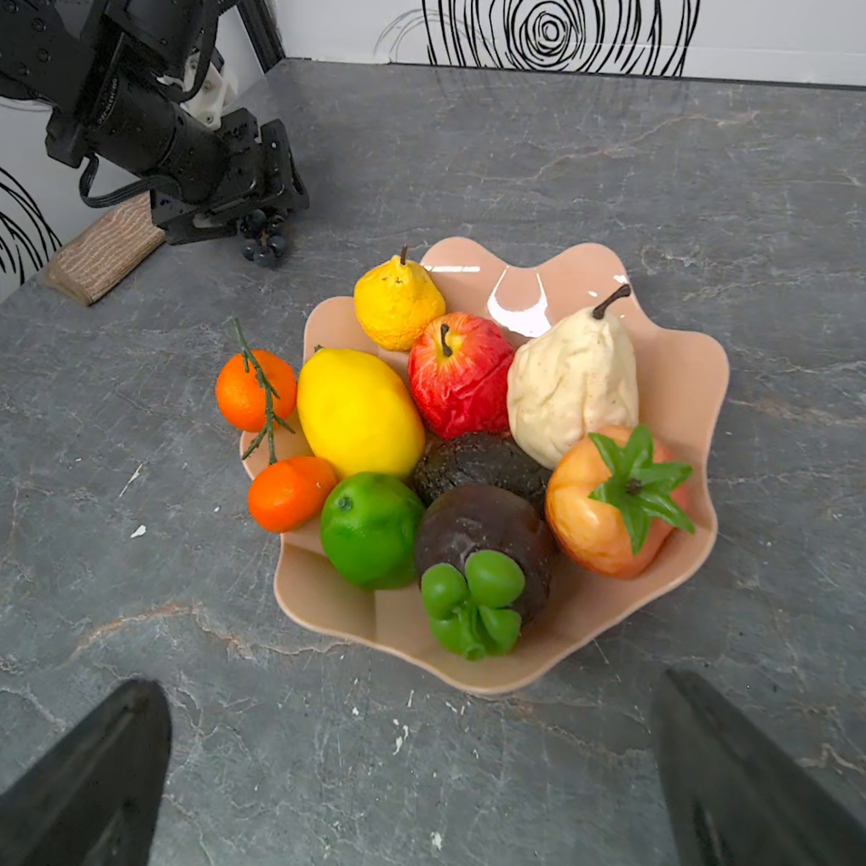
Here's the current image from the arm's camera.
**Question:** Would taping a card over the right half of the image leave the green calyx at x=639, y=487 mostly uncovered? Return JSON.
**Answer:** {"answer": "no"}

**Question:** If the gripper must move toward the green calyx, should it shift left or right in the camera image? Return JSON.
**Answer:** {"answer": "right"}

**Question:** Is the claim 'the small yellow fruit at x=395, y=295 is nearer the camera than the green calyx' true? Return JSON.
**Answer:** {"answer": "no"}

